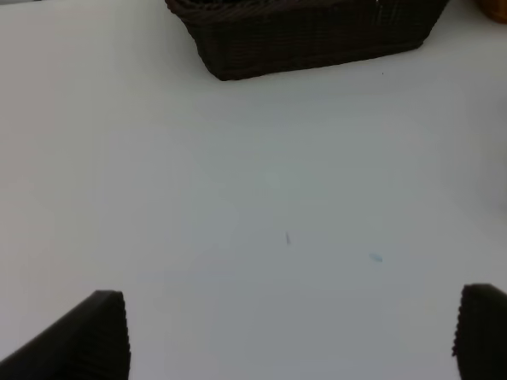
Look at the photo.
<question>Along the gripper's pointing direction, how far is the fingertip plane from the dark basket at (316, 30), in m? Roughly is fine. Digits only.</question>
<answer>0.42</answer>
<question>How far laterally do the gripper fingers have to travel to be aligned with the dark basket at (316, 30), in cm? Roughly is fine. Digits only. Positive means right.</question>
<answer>+4</answer>
